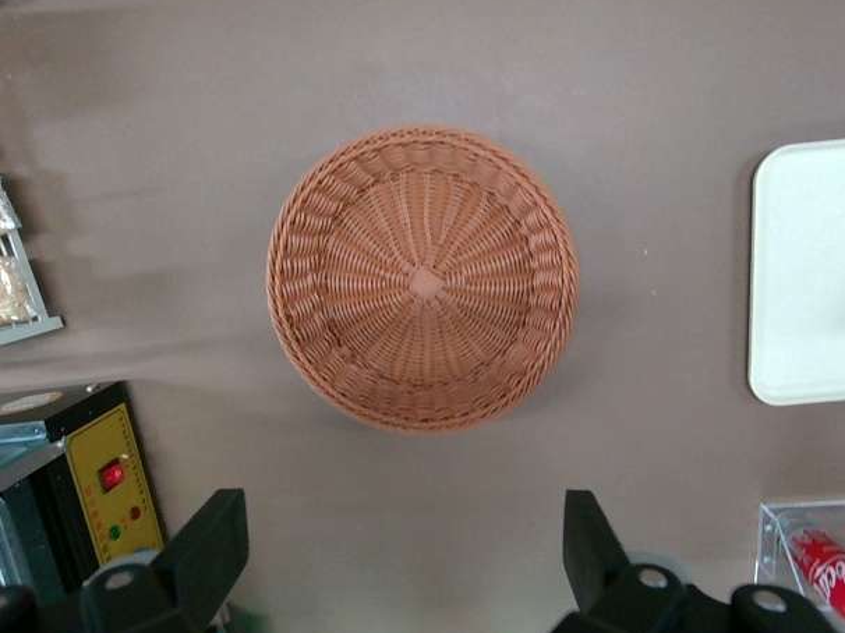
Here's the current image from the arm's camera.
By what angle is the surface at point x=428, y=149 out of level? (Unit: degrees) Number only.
59
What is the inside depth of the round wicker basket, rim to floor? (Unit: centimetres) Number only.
5
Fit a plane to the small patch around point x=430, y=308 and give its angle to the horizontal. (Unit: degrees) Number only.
3
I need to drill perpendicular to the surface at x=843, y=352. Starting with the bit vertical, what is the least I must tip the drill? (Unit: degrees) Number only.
0
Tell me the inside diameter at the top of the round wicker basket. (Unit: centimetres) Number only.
27
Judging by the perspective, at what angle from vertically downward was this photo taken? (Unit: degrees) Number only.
13
